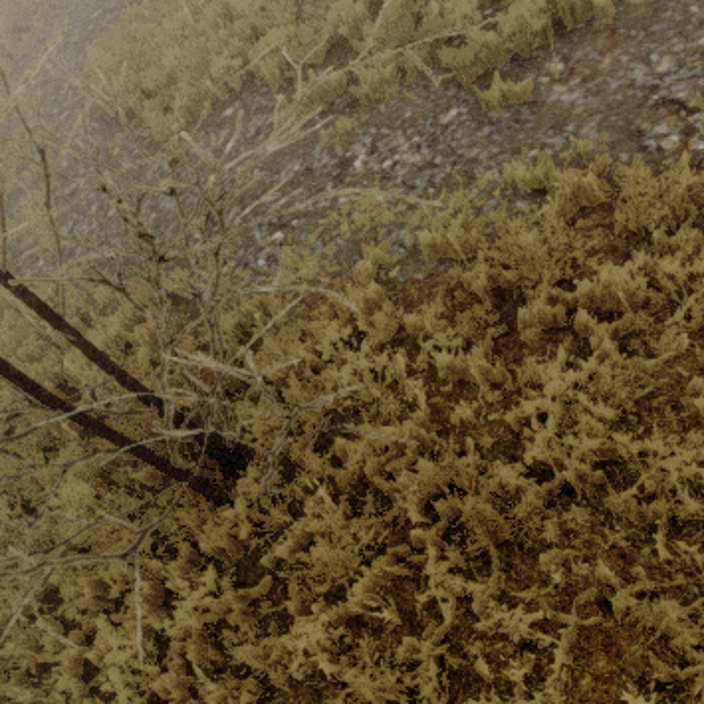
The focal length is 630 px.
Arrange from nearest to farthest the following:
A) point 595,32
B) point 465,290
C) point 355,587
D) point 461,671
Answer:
point 461,671, point 355,587, point 465,290, point 595,32

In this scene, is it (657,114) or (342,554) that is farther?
(657,114)

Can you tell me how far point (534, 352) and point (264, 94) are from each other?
5905mm

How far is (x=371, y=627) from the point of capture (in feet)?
15.1

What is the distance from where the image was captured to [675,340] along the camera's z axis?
193 inches

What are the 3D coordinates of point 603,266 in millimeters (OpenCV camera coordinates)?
(1780, -577, 5082)

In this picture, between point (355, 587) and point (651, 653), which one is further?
point (355, 587)

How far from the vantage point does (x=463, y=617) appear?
4439 mm

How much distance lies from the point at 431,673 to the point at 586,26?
6466mm

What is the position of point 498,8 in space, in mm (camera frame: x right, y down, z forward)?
(1556, -3802, 8039)

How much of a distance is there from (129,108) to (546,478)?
9472mm

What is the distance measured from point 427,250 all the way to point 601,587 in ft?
10.9

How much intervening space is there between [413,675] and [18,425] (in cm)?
542

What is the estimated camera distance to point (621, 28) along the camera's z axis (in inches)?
277

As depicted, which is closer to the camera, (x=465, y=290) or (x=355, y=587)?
(x=355, y=587)

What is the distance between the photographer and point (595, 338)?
5006mm

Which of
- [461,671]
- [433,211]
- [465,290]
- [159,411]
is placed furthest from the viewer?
[433,211]

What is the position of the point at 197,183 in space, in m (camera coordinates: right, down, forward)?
(-0.75, -0.78, 3.03)

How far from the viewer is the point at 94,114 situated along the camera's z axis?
37.5 feet

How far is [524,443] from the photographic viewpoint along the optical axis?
5.01 m

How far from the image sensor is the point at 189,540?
5645 millimetres

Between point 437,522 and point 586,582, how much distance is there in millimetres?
1079

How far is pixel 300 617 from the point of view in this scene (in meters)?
4.31
